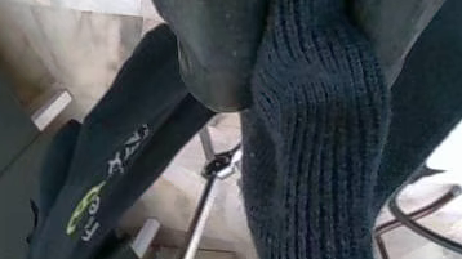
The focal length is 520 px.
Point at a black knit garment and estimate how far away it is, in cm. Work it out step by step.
Location: (315, 120)
Edge pixels: (253, 81), (383, 81)
Size in pixels = 383 - 253 = 130 px
Actual size ~ 1.7 cm
Distance = focal length * actual size / size in pixels = 520 * 1.7 / 130 = 6.8 cm
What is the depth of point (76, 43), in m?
1.395
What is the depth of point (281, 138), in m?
0.067
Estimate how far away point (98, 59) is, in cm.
140.6
